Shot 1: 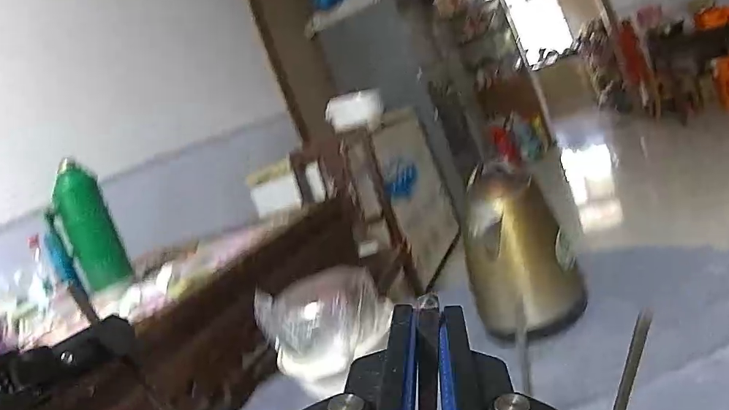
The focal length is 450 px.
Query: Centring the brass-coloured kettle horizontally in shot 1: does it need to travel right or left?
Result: left
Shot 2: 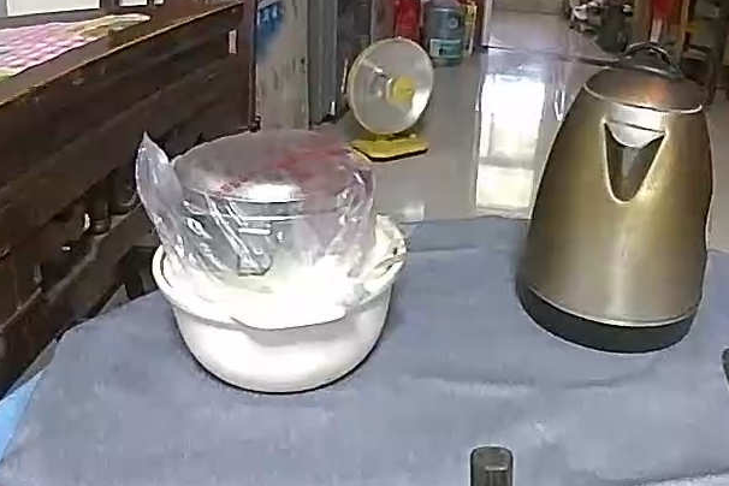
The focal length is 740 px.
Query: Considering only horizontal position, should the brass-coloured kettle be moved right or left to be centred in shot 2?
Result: left
